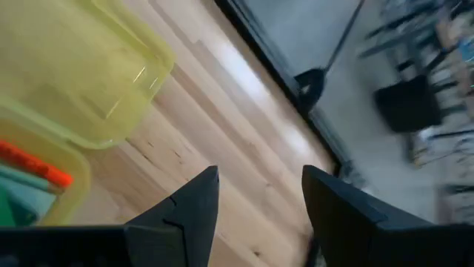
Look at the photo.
- Does the left side of the frame lie nearer to the red-orange marker located at (15,156) than the right side does?
- Yes
- On which side of the red-orange marker located at (15,156), right or left as the camera sees it, should a brace go so it doesn't tip when the gripper pulls it sideways?
- Right
